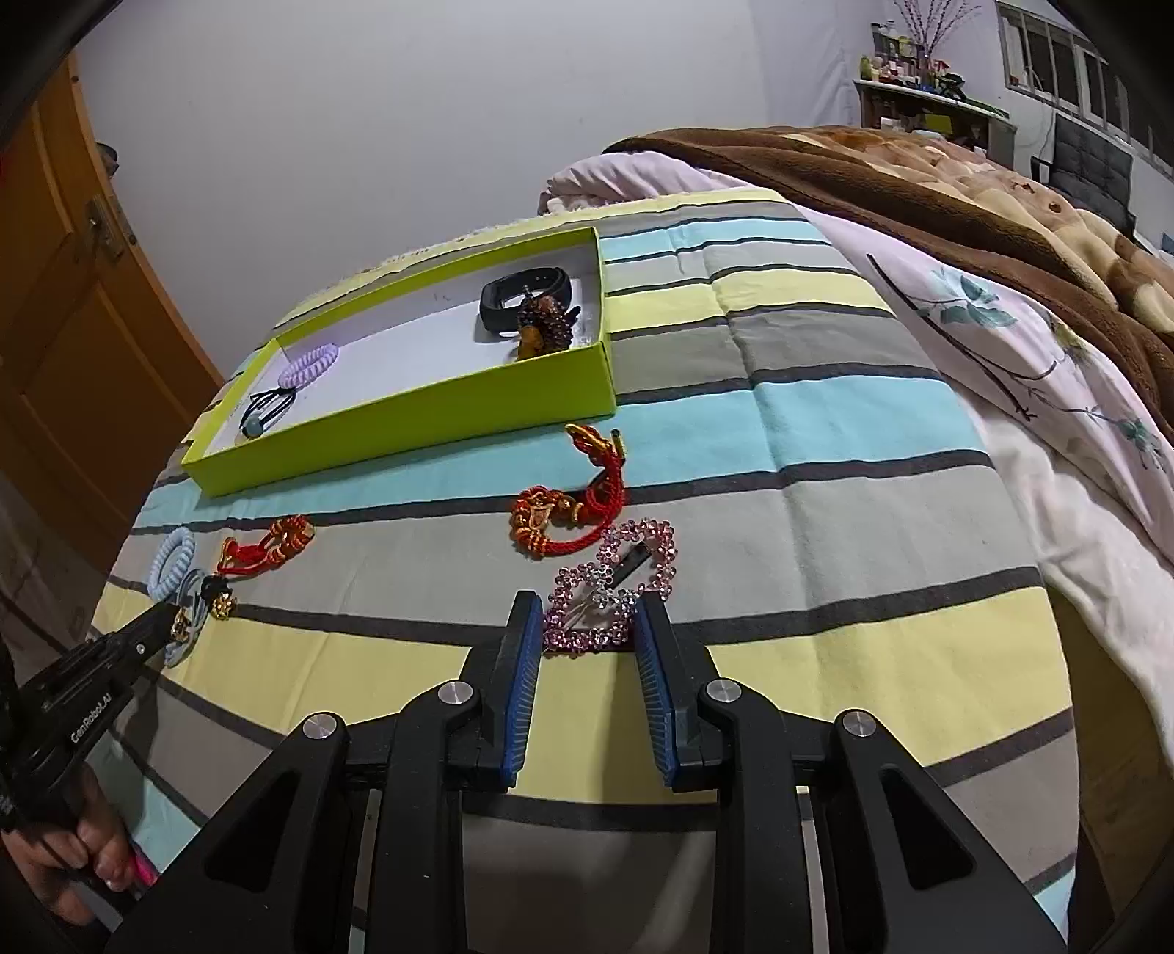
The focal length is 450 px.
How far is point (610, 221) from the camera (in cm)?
33.9
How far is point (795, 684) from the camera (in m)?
0.103
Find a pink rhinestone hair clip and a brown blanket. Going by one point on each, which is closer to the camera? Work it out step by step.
Pink rhinestone hair clip: pixel (596, 577), depth ≈ 13.7 cm
Brown blanket: pixel (829, 170), depth ≈ 41.4 cm
Comparison: 13.7 < 41.4
Answer: pink rhinestone hair clip
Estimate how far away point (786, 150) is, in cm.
47.2
